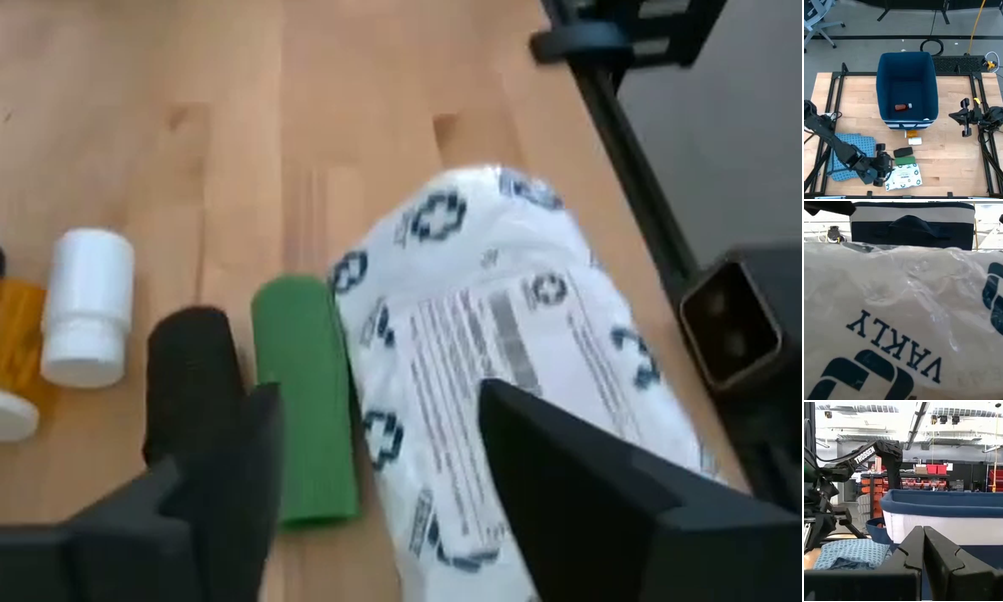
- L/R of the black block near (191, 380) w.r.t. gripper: left
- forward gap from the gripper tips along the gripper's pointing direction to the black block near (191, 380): 11.0 centimeters
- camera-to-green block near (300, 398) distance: 22.2 centimeters
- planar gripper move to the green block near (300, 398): left: 2.1 centimeters, down: 5.7 centimeters
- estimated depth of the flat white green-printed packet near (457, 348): 21.1 centimeters
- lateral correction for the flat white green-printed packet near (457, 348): right: 4.0 centimeters
